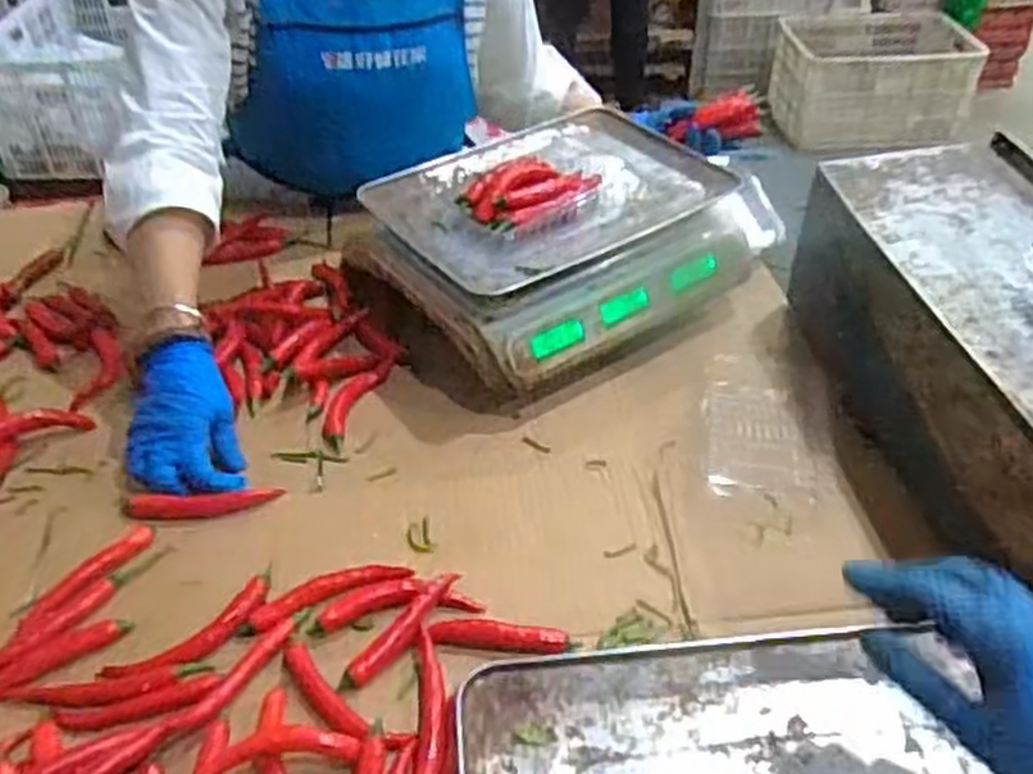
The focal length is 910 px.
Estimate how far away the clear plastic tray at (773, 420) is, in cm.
79.1
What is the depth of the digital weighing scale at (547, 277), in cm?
95.5
